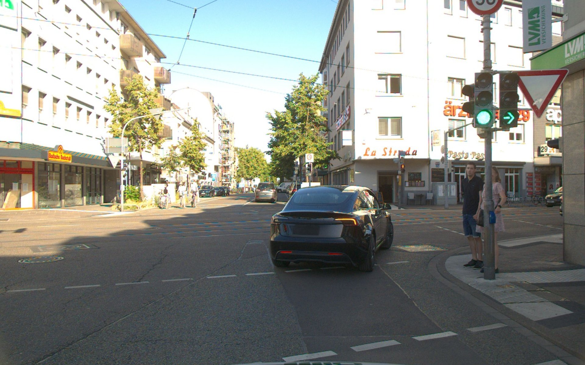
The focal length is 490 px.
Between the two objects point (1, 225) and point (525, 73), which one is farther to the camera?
point (1, 225)

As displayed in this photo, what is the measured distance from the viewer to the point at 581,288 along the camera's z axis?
687 cm

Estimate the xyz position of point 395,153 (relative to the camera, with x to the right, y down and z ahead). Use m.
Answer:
(7.40, -1.86, 36.90)

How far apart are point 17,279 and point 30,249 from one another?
3849 mm

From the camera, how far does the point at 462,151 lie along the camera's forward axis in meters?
38.4

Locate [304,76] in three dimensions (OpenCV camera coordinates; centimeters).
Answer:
(57, -799, 3987)

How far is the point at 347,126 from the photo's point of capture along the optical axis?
1630 inches

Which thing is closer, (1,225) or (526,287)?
(526,287)

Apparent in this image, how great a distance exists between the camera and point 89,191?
36640 mm

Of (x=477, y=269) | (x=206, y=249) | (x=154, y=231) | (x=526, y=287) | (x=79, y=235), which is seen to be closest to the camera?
(x=526, y=287)

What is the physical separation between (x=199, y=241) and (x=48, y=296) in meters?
5.76

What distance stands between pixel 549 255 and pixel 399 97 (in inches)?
1115

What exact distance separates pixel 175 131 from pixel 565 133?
62.7 m

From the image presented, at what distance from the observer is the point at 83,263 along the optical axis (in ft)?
29.2

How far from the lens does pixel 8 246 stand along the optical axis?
11.7 meters

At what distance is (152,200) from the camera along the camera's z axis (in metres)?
35.9

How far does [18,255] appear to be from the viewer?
1007 cm

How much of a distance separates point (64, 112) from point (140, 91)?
530 centimetres

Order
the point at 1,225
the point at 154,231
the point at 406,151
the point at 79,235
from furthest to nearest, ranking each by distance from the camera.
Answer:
the point at 406,151, the point at 1,225, the point at 154,231, the point at 79,235

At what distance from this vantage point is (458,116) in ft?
126

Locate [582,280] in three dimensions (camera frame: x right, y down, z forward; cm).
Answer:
(417, 141, 719)

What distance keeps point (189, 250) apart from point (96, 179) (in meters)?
30.4

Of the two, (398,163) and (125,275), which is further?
(398,163)
